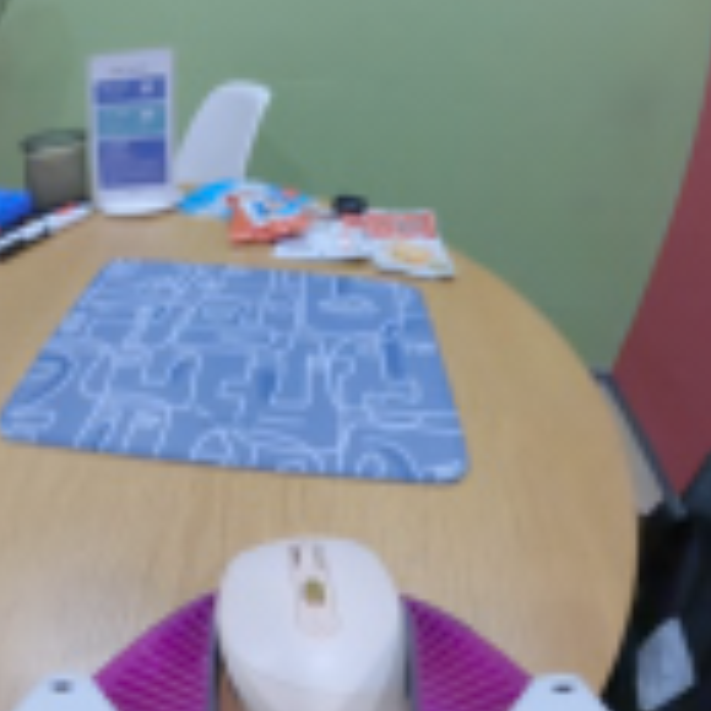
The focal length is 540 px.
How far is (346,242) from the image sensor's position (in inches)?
22.20

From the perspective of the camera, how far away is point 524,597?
25.0cm

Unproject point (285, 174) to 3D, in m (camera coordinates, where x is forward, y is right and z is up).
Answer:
(1.361, -0.178, 0.483)

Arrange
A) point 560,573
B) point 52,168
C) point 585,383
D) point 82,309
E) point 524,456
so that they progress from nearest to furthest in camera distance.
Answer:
point 560,573 → point 524,456 → point 82,309 → point 585,383 → point 52,168

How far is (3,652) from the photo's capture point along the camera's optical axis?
6.85 inches

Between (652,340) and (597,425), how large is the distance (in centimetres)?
141.9

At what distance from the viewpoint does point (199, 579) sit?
23.2cm

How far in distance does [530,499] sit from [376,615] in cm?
21.4

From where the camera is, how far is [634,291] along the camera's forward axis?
161.2cm

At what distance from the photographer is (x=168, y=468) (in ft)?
0.942

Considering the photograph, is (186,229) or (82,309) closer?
(82,309)

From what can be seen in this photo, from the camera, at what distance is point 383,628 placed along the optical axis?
120 mm

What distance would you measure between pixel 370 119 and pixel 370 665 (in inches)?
53.59

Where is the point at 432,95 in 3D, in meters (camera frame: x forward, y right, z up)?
(1.257, 0.207, 0.671)

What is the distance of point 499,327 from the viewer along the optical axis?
1.575 ft

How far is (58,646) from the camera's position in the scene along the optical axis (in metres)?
0.186

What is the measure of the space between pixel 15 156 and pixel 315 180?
86.4cm

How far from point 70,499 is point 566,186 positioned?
1.499m

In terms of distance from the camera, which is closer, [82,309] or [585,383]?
[82,309]

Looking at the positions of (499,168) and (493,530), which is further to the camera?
(499,168)

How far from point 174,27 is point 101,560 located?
130.6cm

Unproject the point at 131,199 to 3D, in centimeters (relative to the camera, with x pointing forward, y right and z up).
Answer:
(58.3, -26.1, 19.2)

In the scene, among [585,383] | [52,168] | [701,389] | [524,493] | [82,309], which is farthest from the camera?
[701,389]
